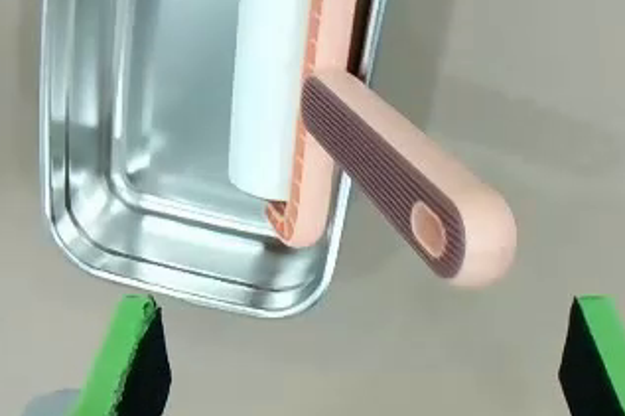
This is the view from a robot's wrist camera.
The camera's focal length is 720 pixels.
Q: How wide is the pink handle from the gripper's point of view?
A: 25 millimeters
